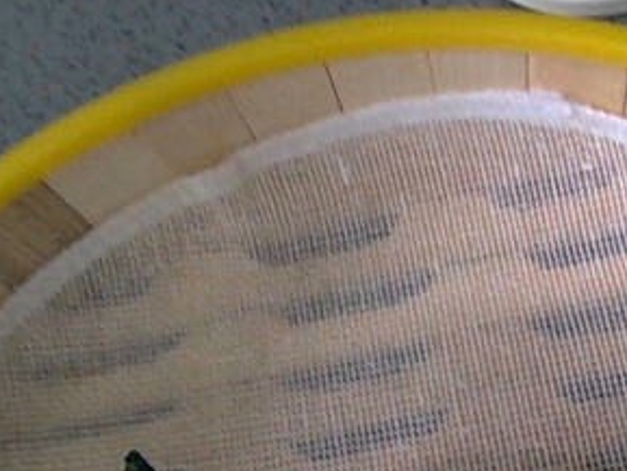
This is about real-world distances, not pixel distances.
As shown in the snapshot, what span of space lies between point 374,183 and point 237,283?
1.25 inches

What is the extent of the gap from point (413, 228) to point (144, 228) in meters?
0.049

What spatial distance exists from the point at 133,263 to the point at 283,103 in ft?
0.135

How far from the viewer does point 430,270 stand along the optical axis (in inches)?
6.36

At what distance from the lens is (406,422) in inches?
5.97

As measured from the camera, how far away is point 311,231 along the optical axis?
0.168m

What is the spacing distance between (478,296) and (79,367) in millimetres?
74

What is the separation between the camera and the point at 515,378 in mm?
150

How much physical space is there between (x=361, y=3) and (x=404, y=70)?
0.084 metres

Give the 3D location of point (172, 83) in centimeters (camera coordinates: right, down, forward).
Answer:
(-2.3, -2.4, 15.2)

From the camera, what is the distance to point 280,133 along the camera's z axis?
0.160 m

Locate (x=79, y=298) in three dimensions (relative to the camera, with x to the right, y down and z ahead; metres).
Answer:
(-0.042, 0.012, 0.166)

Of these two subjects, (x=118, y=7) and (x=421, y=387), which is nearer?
(x=421, y=387)

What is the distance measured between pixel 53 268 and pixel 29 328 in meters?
0.012

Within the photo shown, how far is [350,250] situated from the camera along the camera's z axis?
166 mm

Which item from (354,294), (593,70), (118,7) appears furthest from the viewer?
(118,7)

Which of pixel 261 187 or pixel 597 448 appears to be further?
pixel 261 187

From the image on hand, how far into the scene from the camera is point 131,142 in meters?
0.154

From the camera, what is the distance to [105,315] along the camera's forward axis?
16.6 centimetres

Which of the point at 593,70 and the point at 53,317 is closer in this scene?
the point at 593,70

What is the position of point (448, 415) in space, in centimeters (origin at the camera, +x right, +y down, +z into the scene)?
(2.4, 3.2, 15.1)

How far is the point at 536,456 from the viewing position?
0.143 m

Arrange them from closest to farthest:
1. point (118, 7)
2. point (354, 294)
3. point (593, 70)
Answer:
point (593, 70), point (354, 294), point (118, 7)
